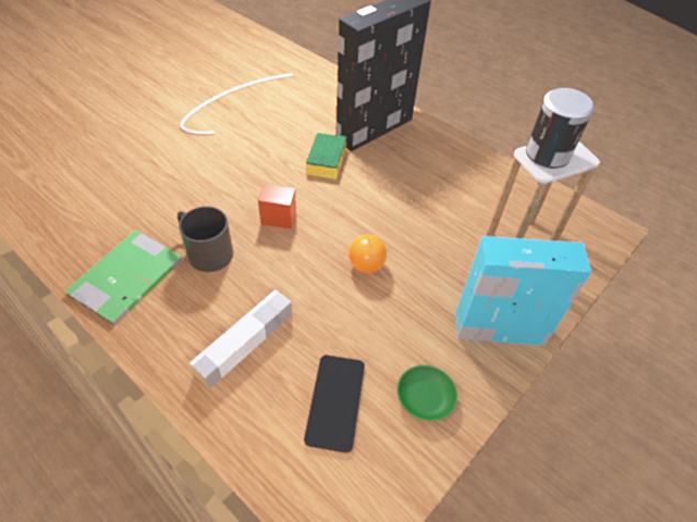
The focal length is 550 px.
Judging by eye, point 474,440 is 85.1 cm from the camera.
In camera coordinates, point 99,312 has a depth of 95.1 cm.
The box at pixel 520,289 sits 84.3 cm from the camera.
